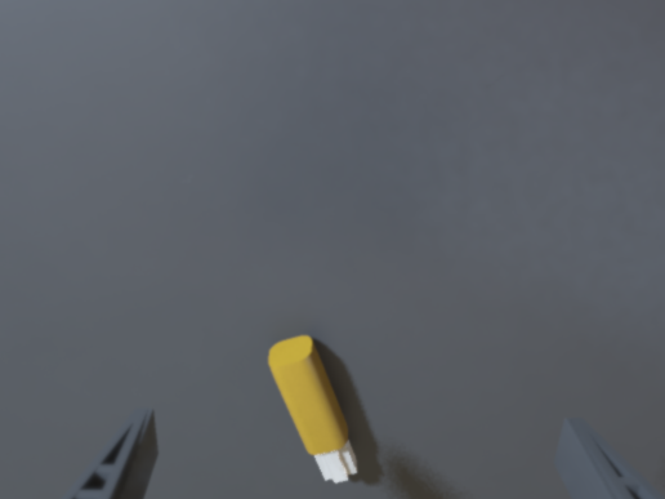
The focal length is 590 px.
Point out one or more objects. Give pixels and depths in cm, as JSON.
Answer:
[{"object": "plug", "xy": [313, 406], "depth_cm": 18.9}]

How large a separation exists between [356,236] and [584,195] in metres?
0.067

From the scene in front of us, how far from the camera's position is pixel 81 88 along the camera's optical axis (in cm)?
15.7

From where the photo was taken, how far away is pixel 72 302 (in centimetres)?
18.6

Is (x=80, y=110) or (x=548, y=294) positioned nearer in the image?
(x=80, y=110)

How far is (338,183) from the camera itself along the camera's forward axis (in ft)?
0.562

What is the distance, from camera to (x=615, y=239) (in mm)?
182

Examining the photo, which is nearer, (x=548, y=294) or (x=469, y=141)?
(x=469, y=141)

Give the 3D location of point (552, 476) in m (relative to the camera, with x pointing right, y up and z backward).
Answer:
(0.080, -0.083, -0.223)

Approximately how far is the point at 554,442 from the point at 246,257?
0.424 feet

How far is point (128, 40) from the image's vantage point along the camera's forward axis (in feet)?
0.499

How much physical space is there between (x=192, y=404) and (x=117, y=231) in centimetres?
6.8

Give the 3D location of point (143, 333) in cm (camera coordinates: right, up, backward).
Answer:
(-6.2, -2.8, -19.2)

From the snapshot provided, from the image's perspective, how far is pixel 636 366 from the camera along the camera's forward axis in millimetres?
202

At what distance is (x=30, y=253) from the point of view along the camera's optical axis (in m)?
0.178

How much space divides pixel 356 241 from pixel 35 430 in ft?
0.445

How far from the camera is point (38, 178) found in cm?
16.8
